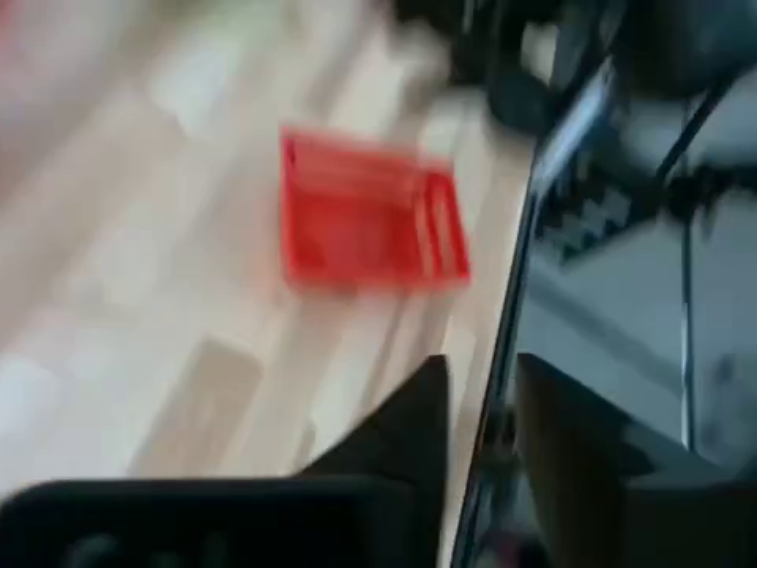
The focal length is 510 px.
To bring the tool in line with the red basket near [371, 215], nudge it left.
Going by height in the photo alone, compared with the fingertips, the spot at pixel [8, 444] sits lower.
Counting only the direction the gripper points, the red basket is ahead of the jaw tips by 36cm.
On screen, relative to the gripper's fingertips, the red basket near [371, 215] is higher.
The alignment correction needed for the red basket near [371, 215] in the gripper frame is 7cm to the left and 4cm down.
